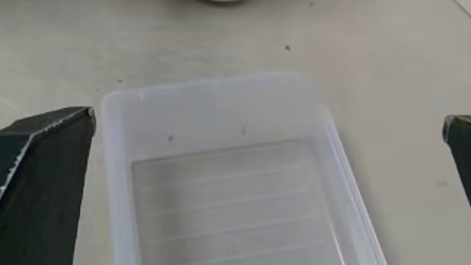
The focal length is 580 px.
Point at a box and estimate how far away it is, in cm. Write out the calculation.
Pixel: (241, 204)
Edges: (112, 221), (357, 186)
Size in pixels = √((357 - 112)² + (221 - 186)²) = 247 px
Physical size ≈ 11.1 cm
Distance = focal length · physical size / size in pixels = 580 · 11.1 / 247 = 26.1 cm
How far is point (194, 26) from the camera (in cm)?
33.2
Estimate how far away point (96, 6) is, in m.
0.335
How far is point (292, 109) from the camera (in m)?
0.285
